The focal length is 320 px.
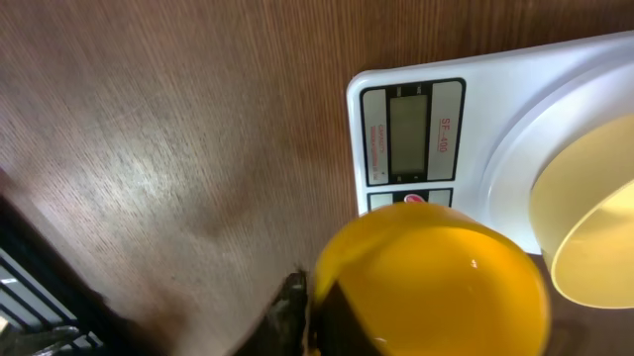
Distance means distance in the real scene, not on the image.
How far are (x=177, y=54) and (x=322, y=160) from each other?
0.107m

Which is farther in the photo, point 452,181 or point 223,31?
point 452,181

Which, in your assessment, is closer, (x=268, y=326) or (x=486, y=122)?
(x=268, y=326)

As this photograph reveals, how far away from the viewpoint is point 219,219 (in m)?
0.246

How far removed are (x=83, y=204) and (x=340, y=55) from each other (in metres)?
0.210

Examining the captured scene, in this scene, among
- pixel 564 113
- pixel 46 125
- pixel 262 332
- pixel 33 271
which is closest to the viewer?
pixel 262 332

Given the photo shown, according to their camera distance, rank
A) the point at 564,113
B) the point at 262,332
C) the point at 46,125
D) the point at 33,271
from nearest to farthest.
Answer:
the point at 262,332 < the point at 564,113 < the point at 46,125 < the point at 33,271

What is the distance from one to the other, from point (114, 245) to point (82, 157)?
84mm

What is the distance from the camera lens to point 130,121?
197 millimetres

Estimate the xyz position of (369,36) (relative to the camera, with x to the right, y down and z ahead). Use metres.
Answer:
(0.028, -0.078, 0.175)

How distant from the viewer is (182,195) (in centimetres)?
23.2

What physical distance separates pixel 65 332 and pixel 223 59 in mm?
291

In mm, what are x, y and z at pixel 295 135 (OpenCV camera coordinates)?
(-14, -28, 208)

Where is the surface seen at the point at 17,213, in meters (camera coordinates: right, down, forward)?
(-0.222, 0.025, 0.235)

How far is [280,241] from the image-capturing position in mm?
263

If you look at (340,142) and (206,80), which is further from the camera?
(340,142)

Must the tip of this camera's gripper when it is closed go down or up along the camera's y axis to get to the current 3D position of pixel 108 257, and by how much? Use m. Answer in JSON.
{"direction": "down", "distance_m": 0.032}

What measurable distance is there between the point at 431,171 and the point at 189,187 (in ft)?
0.541

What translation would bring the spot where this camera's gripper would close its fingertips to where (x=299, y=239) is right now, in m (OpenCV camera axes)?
(-0.014, 0.016, 0.168)

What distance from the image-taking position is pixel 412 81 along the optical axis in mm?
171

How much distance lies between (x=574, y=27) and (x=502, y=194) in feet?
0.330

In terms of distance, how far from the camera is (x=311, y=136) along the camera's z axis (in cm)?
20.9

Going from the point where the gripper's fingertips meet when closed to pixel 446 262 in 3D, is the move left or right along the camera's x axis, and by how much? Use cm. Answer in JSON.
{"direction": "right", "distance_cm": 4.0}

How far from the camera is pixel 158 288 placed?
0.292 m

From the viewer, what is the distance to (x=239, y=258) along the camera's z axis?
0.895ft

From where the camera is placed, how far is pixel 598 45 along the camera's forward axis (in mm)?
162

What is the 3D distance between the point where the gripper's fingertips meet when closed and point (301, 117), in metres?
0.128
